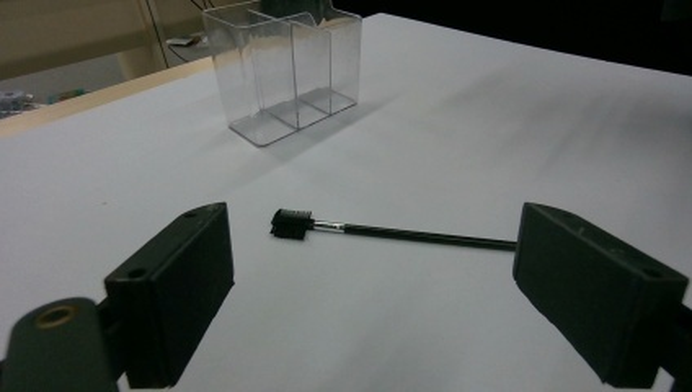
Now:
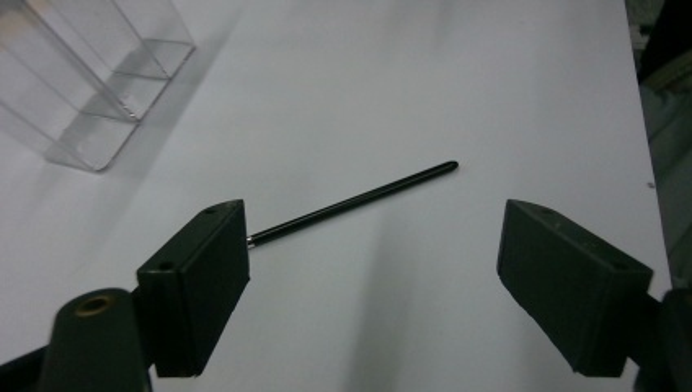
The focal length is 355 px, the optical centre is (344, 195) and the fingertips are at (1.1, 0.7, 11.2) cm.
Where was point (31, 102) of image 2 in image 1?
[239, 93]
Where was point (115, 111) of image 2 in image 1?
[287, 117]
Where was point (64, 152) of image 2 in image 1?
[242, 126]
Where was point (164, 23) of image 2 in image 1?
[344, 81]
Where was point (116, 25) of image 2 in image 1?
[324, 67]
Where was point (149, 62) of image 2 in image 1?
[324, 99]
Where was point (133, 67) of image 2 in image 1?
[309, 99]
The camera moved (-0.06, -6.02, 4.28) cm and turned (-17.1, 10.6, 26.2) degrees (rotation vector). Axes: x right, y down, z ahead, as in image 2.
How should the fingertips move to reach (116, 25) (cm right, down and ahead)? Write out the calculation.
Match in image 1: (324, 67)
Lens distortion: small
Corrected for the turn = (324, 67) rotated by (17.1, -10.6, -26.2) degrees = (154, -32)
Parallax in y = -32 − 25 = -57 px
Pixels from centre = -32 − 195 = -227 px
Depth = (focal length × move down − pixels from centre × move ahead) ÷ parallax = (355 × (-6.02) − (-227) × 4.28) ÷ (-57) = (-2137.1 − (-971.56)) ÷ (-57) = -1165.54 ÷ (-57) = 20.4 cm
Right of the camera ≈ -13.2 cm
Down from the camera ≈ -10.0 cm
Offset = (right, down, depth) − fingertips = (-13.2, -10.0, 20.4) − (1.1, 0.7, 11.2) = (-14.3, -10.7, 9.2) cm
Between the fingers? no
